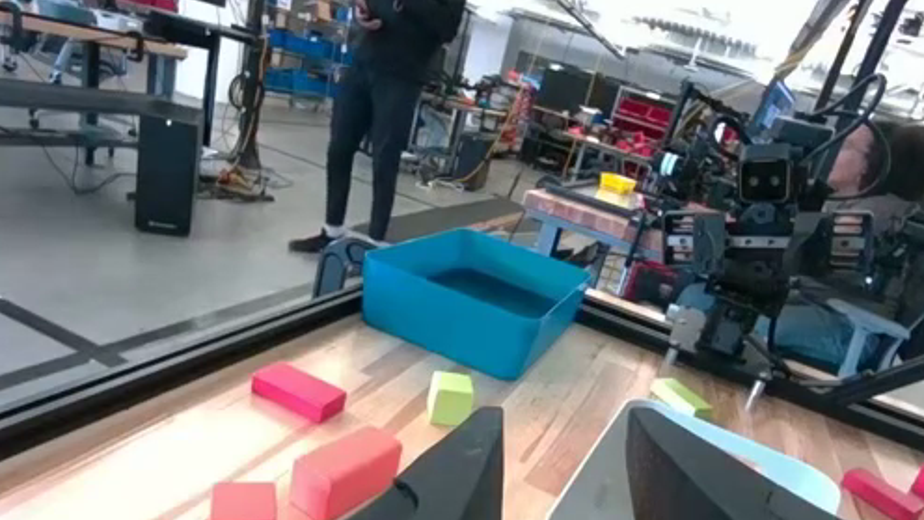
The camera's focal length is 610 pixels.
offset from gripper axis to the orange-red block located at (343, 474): 11.0 cm to the left, 13.4 cm down
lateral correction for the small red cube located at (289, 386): Left
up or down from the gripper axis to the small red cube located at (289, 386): Down
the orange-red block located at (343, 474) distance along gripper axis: 19.3 cm
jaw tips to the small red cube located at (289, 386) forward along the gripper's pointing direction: 29.6 cm
